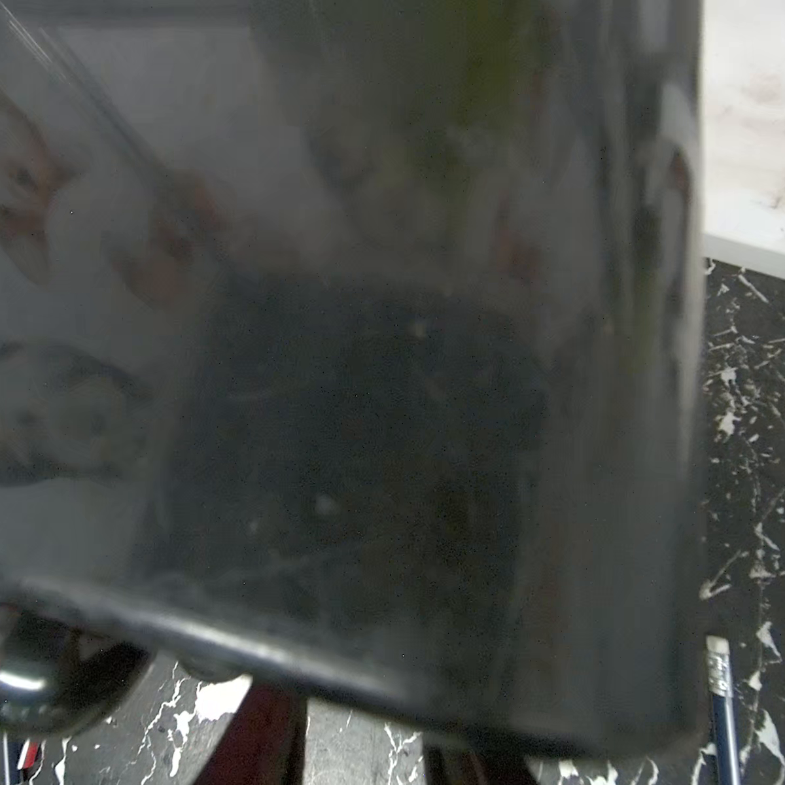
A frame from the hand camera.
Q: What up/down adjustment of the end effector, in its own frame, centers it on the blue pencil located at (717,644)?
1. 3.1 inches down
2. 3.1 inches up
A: 1
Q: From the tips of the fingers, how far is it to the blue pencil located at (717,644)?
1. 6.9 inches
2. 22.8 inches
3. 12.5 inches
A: 1
